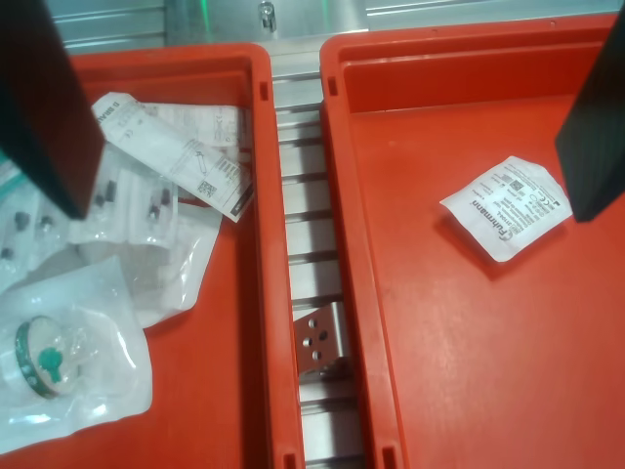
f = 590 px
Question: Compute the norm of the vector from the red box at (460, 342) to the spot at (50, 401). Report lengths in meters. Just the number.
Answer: 0.292

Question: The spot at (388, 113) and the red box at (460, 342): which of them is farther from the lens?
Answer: spot at (388, 113)

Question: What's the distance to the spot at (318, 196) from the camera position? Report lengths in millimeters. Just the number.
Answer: 515

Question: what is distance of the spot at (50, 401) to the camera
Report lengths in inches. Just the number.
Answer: 16.0

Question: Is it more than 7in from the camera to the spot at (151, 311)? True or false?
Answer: True.

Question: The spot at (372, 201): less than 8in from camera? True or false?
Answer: False.

